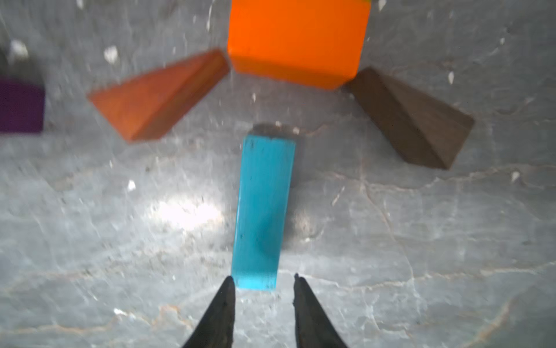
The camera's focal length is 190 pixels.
* **the light-blue bar at (261, 210) to the orange brick at (297, 39) straight line:** 3.2in
* **distance between the surface at (442, 141) and the surface at (250, 81):** 4.1in
* **the surface at (485, 273) depth:** 5.7in
* **camera depth of the light-blue bar at (261, 210):** 4.5in
* **the surface at (250, 81) vs the orange brick at (297, 39) nearer:** the orange brick at (297, 39)
* **larger camera distance the surface at (177, 165) or the surface at (442, 141):** the surface at (177, 165)
